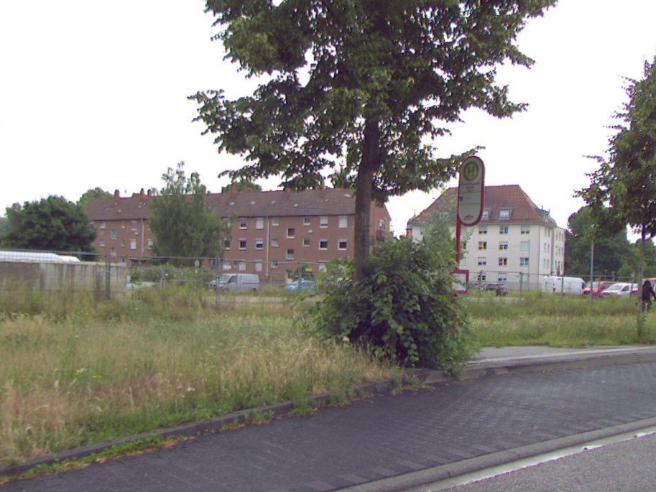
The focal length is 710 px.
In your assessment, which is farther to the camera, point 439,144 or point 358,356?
point 439,144

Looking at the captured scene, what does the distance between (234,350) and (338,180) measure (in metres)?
4.16

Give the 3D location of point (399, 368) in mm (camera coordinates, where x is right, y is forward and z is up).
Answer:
(946, 9515, -1586)

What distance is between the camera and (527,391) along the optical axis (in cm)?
972

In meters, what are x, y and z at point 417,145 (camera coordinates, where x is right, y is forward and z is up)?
(1.63, 13.23, 1.76)

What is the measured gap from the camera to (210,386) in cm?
757

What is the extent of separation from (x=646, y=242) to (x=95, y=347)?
1476cm

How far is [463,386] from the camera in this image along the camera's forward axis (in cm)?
980

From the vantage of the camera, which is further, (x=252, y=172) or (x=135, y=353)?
(x=252, y=172)

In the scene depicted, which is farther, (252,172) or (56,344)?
(252,172)

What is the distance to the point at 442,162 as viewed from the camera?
13.1m

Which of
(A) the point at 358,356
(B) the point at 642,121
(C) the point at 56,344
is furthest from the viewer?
(B) the point at 642,121

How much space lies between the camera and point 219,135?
10.1 meters

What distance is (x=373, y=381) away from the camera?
9.04m

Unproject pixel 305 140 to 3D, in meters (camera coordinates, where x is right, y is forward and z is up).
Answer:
(-0.35, 11.20, 1.57)

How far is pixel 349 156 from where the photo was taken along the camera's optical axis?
38.1 feet

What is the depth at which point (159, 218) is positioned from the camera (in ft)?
248

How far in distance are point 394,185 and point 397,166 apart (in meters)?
0.54

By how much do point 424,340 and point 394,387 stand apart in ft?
4.78

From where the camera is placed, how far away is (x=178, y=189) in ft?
252

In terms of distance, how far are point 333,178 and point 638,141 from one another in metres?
9.78

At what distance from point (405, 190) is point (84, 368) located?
6.76m

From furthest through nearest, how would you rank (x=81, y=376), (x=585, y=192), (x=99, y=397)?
(x=585, y=192) → (x=81, y=376) → (x=99, y=397)
